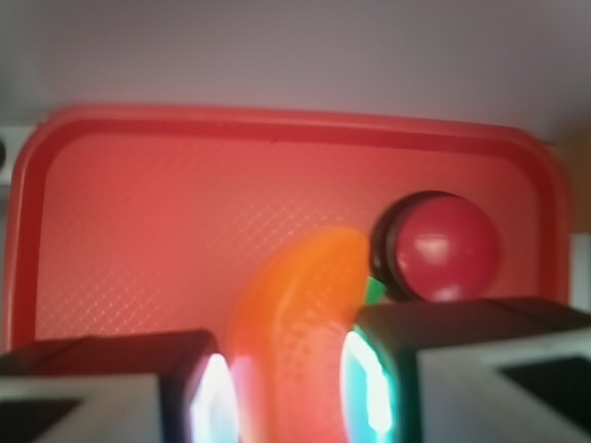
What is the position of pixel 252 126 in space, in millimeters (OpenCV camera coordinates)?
(-30, -67, 241)

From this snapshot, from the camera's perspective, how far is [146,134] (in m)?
0.245

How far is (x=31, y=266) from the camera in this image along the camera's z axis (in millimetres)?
227

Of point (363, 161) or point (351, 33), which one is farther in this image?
point (363, 161)

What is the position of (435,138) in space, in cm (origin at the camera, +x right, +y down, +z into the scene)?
(10.1, -6.1, 24.7)

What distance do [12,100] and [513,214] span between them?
0.376m

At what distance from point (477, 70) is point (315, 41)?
0.094 meters

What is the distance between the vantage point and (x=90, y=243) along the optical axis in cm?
23.5

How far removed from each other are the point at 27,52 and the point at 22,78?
0.032m

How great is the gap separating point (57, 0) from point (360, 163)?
20.1 cm

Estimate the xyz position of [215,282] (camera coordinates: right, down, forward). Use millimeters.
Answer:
(-56, 43, 236)

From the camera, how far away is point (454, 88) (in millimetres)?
208

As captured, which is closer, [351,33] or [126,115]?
[351,33]

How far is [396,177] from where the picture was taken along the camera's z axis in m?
0.252

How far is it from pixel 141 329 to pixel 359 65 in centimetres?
22.1

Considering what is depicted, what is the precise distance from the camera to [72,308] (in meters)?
0.229

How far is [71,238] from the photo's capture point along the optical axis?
0.234 meters

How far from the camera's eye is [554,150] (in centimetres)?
26.2

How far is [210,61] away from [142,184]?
103 millimetres

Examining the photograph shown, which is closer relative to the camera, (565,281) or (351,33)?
(351,33)

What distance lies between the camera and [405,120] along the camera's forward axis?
24.4 cm
